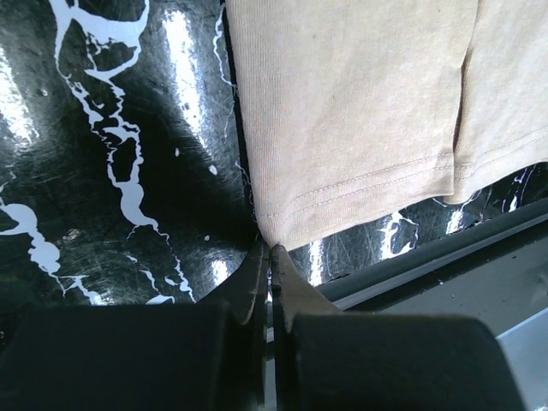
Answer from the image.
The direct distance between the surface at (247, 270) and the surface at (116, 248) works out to 5.1 centimetres.
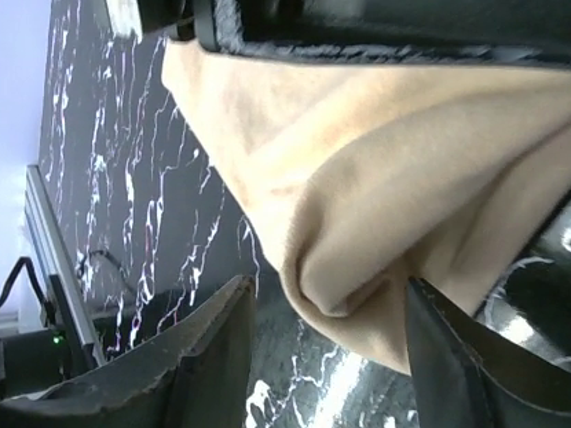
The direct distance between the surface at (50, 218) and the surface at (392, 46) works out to 66.1 centimetres.
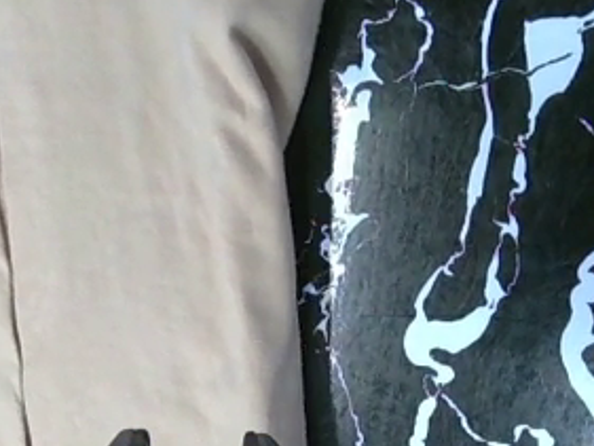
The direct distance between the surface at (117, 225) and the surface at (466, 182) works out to 10.9 centimetres.
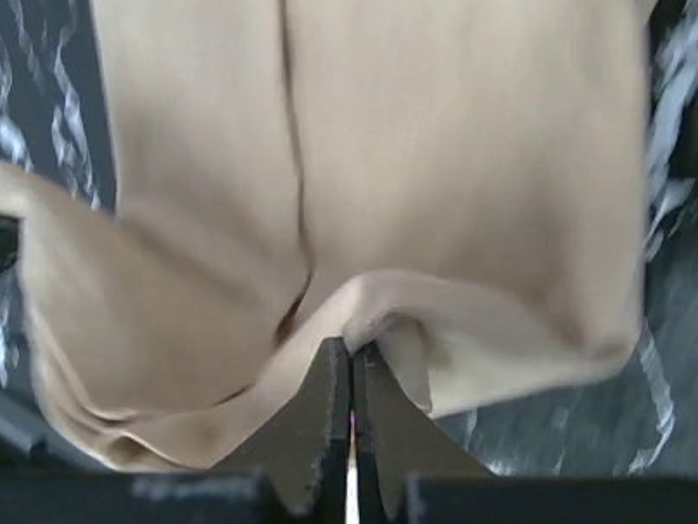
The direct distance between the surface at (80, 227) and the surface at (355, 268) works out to 9.7 centimetres.
